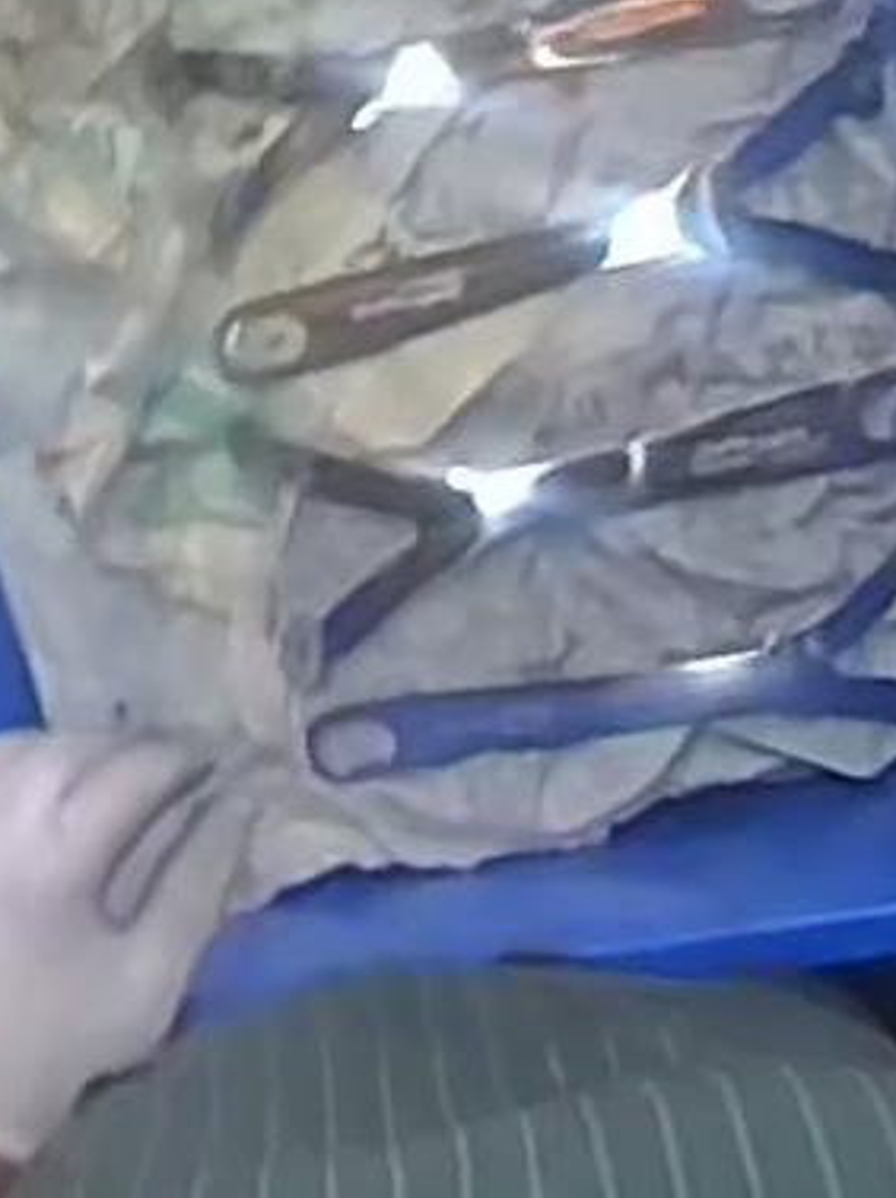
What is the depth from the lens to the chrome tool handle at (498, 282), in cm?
66.6
